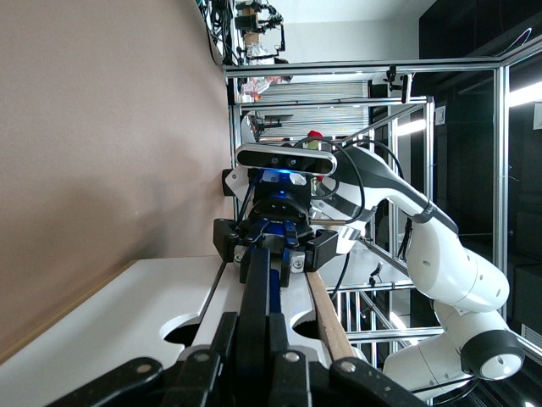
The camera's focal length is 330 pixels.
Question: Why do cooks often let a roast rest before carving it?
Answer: Resting helps the meat keep more of its juices when it is cut.

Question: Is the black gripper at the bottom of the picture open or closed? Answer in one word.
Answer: Closed

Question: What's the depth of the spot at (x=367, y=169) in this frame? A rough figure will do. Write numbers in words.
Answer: fifty-three centimetres

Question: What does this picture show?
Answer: A white robot arm with a camera and black gripper parts is seen among metal frame bars, beside a plain beige surface and white panels.

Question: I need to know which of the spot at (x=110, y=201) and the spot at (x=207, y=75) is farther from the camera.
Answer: the spot at (x=207, y=75)

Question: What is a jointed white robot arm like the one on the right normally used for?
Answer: Moving and handling objects

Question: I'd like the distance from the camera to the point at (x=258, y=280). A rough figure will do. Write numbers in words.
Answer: eighteen centimetres

